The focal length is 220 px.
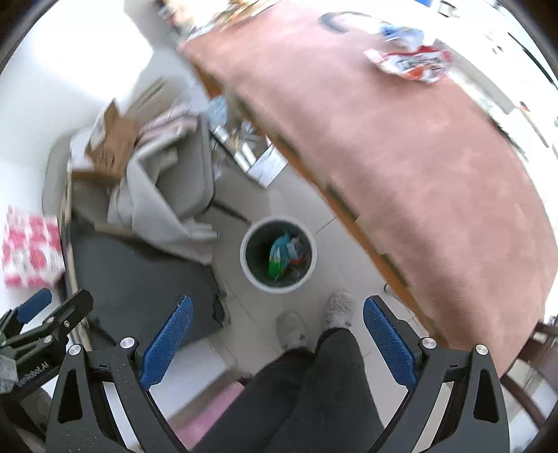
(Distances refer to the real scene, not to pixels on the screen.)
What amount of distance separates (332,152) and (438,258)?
16.6cm

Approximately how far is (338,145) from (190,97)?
687 mm

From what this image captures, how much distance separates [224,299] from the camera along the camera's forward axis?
961mm

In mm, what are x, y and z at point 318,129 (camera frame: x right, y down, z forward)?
(48, -125, 227)

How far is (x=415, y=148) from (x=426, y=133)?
1.36 inches

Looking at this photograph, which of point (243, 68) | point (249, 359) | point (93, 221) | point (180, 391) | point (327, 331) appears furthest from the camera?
point (249, 359)

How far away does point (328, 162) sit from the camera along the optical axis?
8.99 inches

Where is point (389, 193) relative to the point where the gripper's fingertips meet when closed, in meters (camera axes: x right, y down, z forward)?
(0.117, -0.082, 0.072)

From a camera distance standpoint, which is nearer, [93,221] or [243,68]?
[243,68]

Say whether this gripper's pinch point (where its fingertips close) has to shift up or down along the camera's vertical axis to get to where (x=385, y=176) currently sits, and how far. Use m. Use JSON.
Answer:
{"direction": "up", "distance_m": 0.100}

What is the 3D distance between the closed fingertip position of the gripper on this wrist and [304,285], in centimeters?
79.6

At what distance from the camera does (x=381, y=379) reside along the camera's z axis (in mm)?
758

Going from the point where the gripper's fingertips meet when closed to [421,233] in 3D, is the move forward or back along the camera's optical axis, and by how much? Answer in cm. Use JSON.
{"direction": "forward", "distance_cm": 5.9}

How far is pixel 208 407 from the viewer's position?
577 millimetres

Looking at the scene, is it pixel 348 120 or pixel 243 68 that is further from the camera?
pixel 243 68

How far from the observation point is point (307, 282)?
89.7 centimetres

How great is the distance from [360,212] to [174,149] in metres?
0.635

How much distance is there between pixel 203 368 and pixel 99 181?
2.556ft

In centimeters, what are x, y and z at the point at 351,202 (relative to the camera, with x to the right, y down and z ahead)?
(8.3, -3.8, 22.9)

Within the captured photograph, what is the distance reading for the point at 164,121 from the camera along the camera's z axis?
535 mm

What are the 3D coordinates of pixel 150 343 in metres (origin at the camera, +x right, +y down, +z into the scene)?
(-0.048, 0.041, 0.064)

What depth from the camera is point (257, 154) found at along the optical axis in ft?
3.299

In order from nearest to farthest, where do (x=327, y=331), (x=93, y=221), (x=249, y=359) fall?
(x=93, y=221) < (x=327, y=331) < (x=249, y=359)

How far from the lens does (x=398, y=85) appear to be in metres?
0.209

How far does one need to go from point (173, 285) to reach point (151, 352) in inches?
28.20

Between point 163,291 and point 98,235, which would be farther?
point 163,291

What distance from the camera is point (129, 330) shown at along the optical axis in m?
0.434
